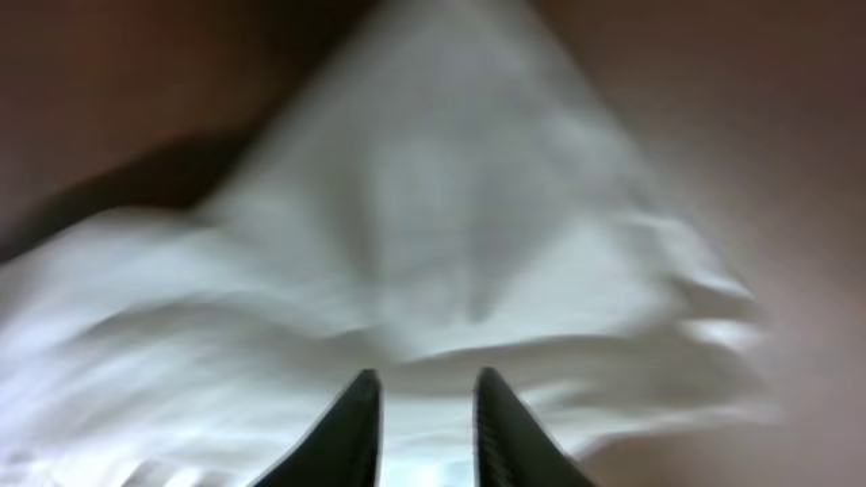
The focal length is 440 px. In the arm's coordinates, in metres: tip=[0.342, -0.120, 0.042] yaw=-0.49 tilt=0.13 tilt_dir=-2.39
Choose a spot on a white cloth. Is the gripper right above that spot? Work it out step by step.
White cloth: pixel (437, 238)
Spot straight below the gripper: (437, 262)
Offset right in the picture ≈ 0.001 m
Offset up in the picture ≈ 0.009 m
Picture right, in the arm's axes = (cos(yaw), sin(yaw)) = (cos(-0.49), sin(-0.49)) = (0.882, -0.471)
Picture up, in the arm's axes = (-sin(yaw), cos(yaw)) = (0.471, 0.882)
Move = offset right * picture right + offset up * picture up = 0.001 * (0.882, -0.471) + 0.009 * (0.471, 0.882) = (0.005, 0.007) m
New position = tip + move = (0.342, -0.120) + (0.005, 0.007) = (0.347, -0.113) m
Distance to move = sqrt(0.005^2 + 0.007^2) = 0.009 m
Lined up (within 0.02 m)? 0.009 < 0.02, so yes
